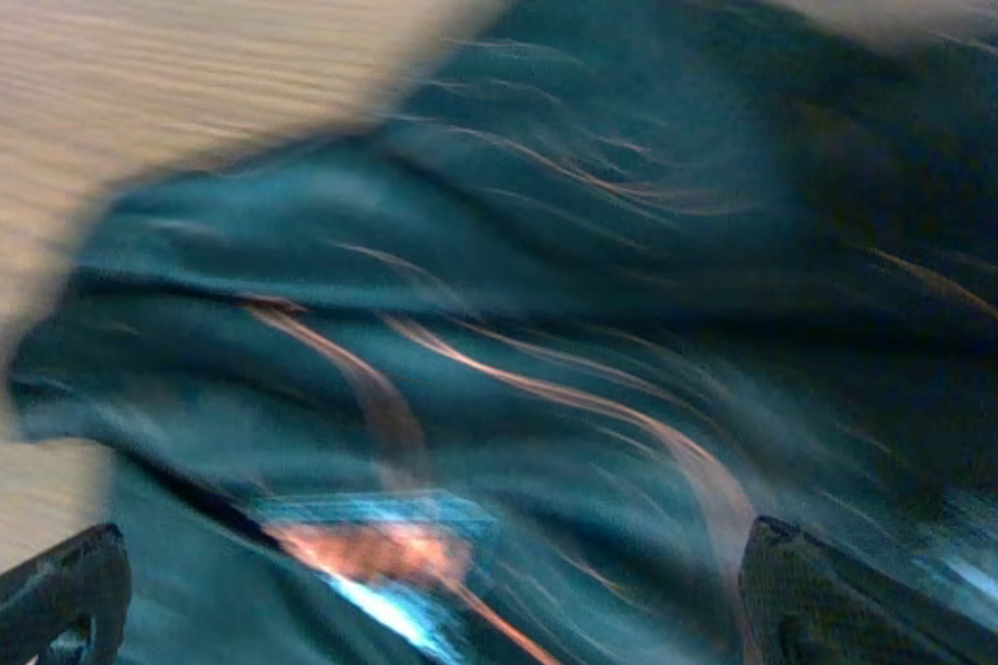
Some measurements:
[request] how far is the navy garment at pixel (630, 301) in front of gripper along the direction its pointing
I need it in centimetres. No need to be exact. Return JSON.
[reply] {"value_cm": 14}
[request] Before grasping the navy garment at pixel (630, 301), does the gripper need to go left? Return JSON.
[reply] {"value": false}
